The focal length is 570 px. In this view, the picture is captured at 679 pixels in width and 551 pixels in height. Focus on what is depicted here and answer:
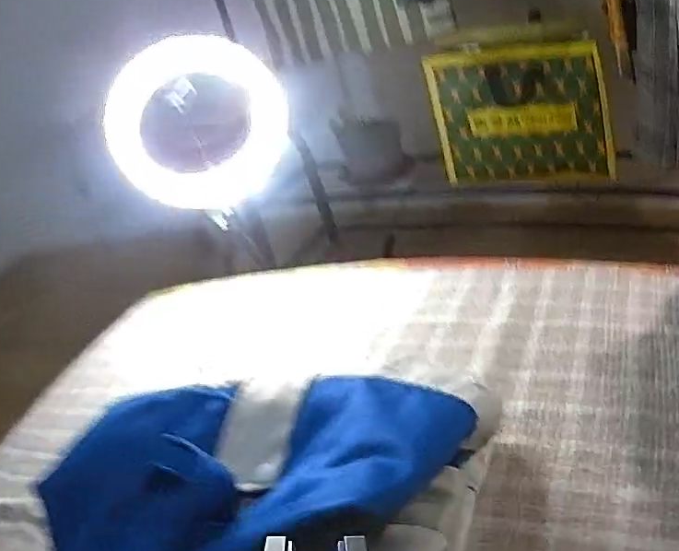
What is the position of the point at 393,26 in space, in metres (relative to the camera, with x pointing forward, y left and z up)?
(1.087, -0.110, 0.511)

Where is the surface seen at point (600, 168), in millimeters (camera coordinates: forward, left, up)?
(969, -471, 216)

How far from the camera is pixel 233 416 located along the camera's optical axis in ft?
1.48

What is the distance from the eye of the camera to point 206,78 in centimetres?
85.9

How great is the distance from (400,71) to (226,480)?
1.01 meters

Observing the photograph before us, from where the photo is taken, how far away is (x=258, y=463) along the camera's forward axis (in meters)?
0.41

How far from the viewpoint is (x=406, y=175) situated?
4.178 ft

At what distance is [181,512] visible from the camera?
355 millimetres

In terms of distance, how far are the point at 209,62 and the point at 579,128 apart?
63.1cm

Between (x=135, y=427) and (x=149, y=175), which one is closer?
(x=135, y=427)

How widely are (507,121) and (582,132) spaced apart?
5.44 inches

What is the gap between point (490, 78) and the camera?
0.98 meters

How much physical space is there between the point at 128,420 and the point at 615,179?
0.93m

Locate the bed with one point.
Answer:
(649, 533)

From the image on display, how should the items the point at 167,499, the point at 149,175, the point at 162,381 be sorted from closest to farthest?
the point at 167,499 → the point at 162,381 → the point at 149,175

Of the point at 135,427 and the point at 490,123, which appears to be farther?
the point at 490,123

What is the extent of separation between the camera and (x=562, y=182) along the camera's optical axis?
1022 millimetres

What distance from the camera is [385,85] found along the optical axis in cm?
121.4
